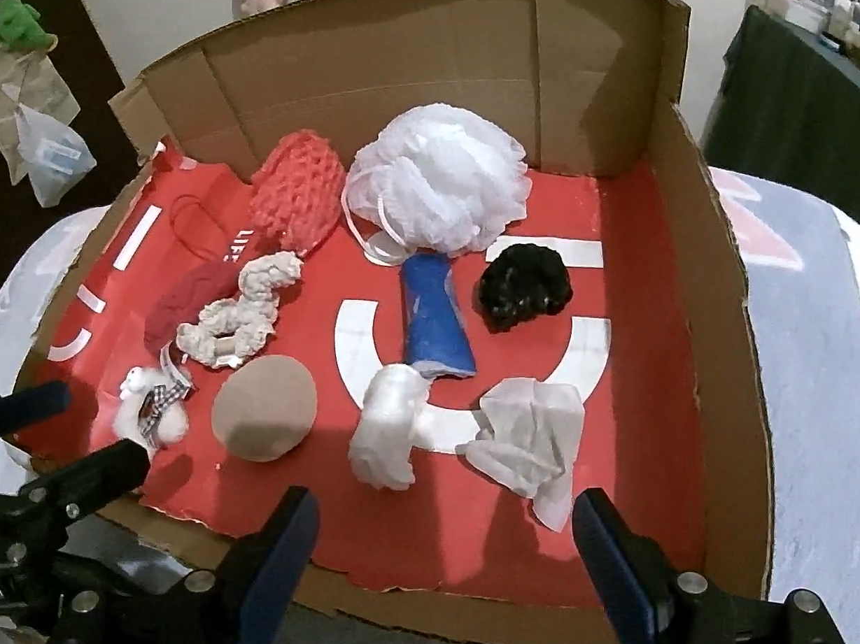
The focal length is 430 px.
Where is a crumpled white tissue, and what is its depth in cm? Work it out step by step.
Pixel: (531, 440)
Endpoints: (468, 441), (576, 459)
Span in the image = √((576 - 468)² + (459 - 441)²) = 109 px
Actual span ≈ 4.2 cm
Distance = focal length × actual span / span in the image = 430 × 4.2 / 109 = 16.6 cm
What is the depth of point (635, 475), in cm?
16.0
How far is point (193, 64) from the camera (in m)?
0.20
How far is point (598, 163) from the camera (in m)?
0.24
